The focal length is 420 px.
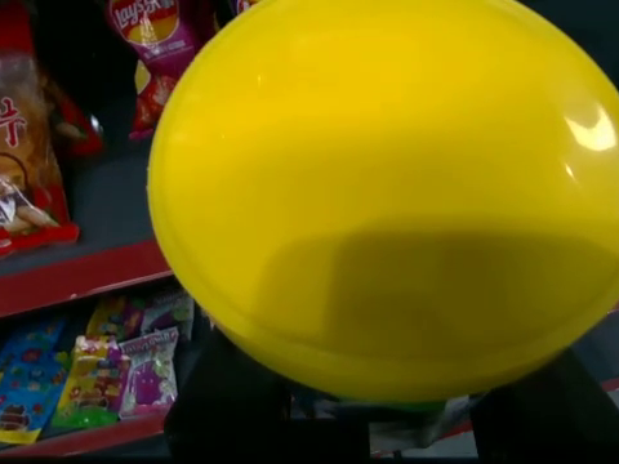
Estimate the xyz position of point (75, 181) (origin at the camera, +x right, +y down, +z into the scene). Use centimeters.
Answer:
(-26.9, -5.8, 50.5)

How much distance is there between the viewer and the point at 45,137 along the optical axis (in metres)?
0.473

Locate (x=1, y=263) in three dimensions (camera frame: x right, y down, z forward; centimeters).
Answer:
(-30.2, 3.2, 43.4)

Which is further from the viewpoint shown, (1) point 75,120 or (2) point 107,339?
(2) point 107,339

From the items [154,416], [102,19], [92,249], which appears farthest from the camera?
[154,416]

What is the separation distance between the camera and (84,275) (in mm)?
423

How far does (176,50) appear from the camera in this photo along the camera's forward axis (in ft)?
1.588

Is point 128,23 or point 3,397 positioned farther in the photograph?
point 3,397

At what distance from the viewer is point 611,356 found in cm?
103.3

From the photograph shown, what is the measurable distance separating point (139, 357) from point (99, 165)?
39.0 centimetres

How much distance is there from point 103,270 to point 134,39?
0.841ft

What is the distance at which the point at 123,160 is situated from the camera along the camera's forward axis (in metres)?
0.517

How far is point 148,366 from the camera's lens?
29.49 inches

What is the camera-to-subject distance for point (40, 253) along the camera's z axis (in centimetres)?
43.1

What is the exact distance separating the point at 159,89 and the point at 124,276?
22.6 cm

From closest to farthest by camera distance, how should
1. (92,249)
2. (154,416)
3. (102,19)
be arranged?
(92,249)
(102,19)
(154,416)

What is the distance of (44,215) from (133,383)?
420 mm

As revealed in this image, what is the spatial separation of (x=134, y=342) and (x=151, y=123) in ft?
1.431

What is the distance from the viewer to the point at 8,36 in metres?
0.475

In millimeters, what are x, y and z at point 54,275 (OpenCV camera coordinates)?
(-247, 43, 424)

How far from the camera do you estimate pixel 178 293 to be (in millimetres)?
859

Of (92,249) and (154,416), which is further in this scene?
(154,416)

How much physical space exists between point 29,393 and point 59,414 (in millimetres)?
82
